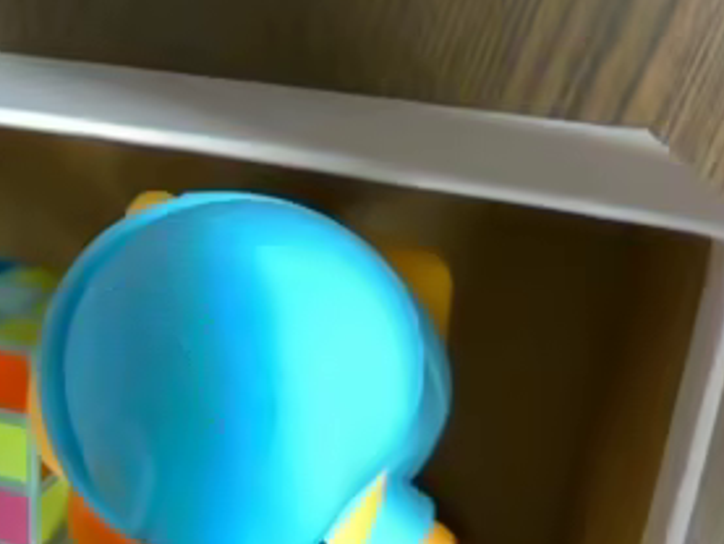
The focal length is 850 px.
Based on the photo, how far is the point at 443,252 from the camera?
22.2 cm

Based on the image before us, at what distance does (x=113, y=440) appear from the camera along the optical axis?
0.084m

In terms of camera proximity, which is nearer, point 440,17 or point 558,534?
point 440,17

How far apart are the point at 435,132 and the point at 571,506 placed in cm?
11.6

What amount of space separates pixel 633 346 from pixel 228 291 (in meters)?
0.139

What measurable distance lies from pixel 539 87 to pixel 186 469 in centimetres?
15.5

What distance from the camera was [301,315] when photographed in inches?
3.49

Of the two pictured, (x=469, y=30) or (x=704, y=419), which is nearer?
(x=704, y=419)

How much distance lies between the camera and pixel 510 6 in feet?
0.674

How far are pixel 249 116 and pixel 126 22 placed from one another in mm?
93

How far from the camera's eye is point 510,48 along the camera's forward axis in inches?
8.19

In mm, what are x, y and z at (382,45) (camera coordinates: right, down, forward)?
(4, -56, 213)

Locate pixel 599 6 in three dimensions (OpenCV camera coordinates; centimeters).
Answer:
(5.4, -6.1, 20.2)

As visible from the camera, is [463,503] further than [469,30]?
Yes

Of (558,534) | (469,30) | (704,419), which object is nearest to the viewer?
(704,419)

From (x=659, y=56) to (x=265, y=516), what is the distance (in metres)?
0.162

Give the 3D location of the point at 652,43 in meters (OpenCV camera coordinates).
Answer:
(0.065, -0.052, 0.202)

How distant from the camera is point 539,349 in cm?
22.3

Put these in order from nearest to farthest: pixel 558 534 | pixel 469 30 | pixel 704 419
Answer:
pixel 704 419, pixel 469 30, pixel 558 534

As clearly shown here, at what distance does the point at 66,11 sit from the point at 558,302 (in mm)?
153

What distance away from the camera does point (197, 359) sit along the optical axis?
8.4 centimetres

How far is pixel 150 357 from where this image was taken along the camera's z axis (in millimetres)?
84

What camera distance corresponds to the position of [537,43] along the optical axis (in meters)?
0.207
